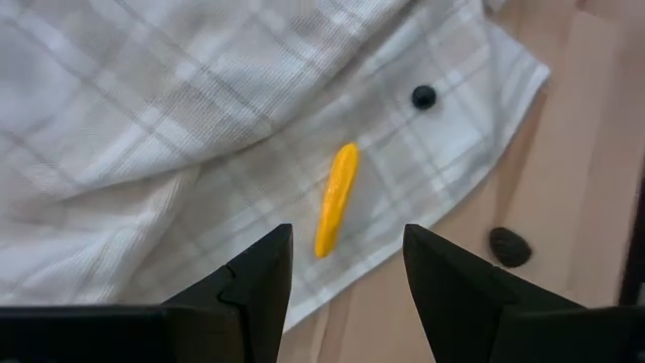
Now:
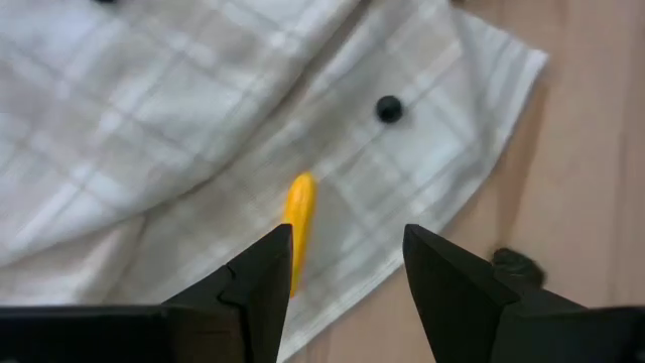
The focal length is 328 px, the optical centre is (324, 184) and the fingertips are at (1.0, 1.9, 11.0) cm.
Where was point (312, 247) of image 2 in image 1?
[348, 211]
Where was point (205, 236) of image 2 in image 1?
[253, 191]
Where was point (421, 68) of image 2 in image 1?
[454, 64]
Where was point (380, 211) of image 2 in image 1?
[406, 185]
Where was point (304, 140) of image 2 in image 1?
[351, 114]
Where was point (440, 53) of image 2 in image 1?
[472, 54]
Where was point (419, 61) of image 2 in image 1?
[453, 57]
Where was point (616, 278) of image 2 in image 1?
[583, 261]
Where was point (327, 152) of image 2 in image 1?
[367, 128]
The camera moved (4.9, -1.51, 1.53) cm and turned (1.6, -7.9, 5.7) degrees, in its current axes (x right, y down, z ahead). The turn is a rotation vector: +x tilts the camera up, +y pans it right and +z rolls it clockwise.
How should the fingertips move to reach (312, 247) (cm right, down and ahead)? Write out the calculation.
Match in image 1: (348, 211)
Lens distortion: small
Corrected for the turn = (348, 211) rotated by (-1.6, 7.9, -5.7) degrees = (397, 216)
Disparity in x = 397 - 312 = 85 px
Pixels from centre = 397 - 324 = 73 px
Depth = (focal length × move right - pixels from centre × move ahead) / disparity = (328 × 4.9 - 73 × 1.53) / 85 = (1607.2 - 111.69) / 85 = 1495.51 / 85 = 17.6 cm
Right of the camera = (x - centre x) × depth / focal length = (312 - 324) × 17.6 / 328 = -0.6 cm
Down from the camera = (y - centre y) × depth / focal length = (247 - 184) × 17.6 / 328 = 3.4 cm
From the fingertips = (right, down, depth) - fingertips = (-0.6, 3.4, 17.6) - (1.0, 1.9, 11.0) = (-1.6, 1.5, 6.6) cm
Between the fingers? no
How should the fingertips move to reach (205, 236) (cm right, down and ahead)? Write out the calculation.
Match in image 1: (253, 191)
Lens distortion: small
Corrected for the turn = (253, 191) rotated by (-1.6, 7.9, -5.7) degrees = (301, 205)
Disparity in x = 301 - 205 = 96 px
Pixels from centre = 301 - 324 = -23 px
Depth = (focal length × move right - pixels from centre × move ahead) / disparity = (328 × 4.9 - (-23) × 1.53) / 96 = (1607.2 - (-35.19)) / 96 = 1642.39 / 96 = 17.1 cm
Right of the camera = (x - centre x) × depth / focal length = (205 - 324) × 17.1 / 328 = -6.2 cm
Down from the camera = (y - centre y) × depth / focal length = (236 - 184) × 17.1 / 328 = 2.7 cm
From the fingertips = (right, down, depth) - fingertips = (-6.2, 2.7, 17.1) - (1.0, 1.9, 11.0) = (-7.2, 0.8, 6.1) cm
Between the fingers? no
